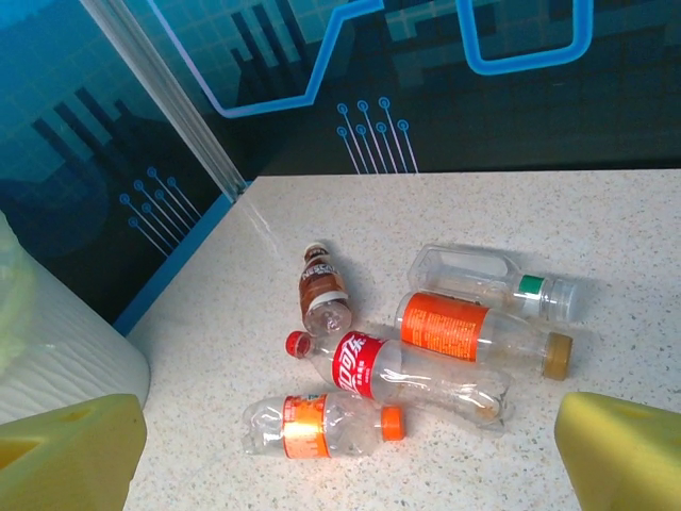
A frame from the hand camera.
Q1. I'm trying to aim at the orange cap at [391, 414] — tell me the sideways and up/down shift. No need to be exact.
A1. 42 mm to the right, 223 mm down

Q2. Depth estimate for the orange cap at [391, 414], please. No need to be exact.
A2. 380 mm

